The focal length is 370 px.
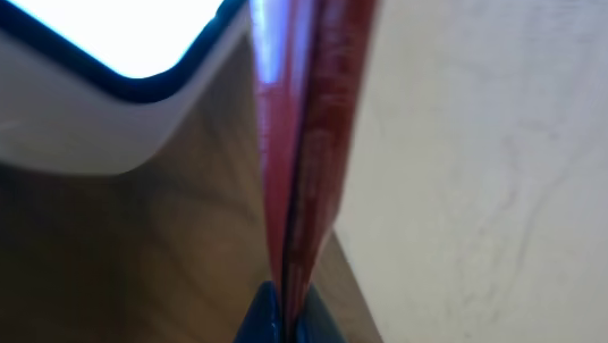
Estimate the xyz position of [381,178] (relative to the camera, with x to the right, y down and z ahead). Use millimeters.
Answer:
(59, 6, 285)

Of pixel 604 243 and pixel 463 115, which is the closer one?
pixel 463 115

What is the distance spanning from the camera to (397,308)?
47.2 cm

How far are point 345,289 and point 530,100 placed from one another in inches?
12.31

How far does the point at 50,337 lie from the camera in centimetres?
14.0

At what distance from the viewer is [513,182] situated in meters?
0.23

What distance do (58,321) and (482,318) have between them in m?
0.38

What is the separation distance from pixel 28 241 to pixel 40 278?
0.64 inches

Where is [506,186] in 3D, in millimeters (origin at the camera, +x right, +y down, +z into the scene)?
(123, 9, 232)

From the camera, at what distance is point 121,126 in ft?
0.29

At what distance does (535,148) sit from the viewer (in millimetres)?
201

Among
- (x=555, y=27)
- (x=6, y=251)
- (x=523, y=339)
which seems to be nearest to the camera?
(x=6, y=251)

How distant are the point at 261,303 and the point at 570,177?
0.658ft

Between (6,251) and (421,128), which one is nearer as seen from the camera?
(6,251)

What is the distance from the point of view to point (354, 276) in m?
0.46

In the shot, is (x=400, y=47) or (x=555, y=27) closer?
(x=555, y=27)

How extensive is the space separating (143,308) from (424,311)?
35.3cm

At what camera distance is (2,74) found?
0.07 m

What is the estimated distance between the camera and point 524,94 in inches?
7.15

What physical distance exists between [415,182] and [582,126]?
0.10 meters

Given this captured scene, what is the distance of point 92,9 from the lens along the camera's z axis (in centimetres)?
13.1

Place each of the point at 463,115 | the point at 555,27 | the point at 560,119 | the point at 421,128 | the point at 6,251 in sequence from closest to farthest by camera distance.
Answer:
the point at 6,251 < the point at 555,27 < the point at 560,119 < the point at 463,115 < the point at 421,128

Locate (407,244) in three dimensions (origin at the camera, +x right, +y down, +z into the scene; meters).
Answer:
(0.094, 0.067, 0.342)
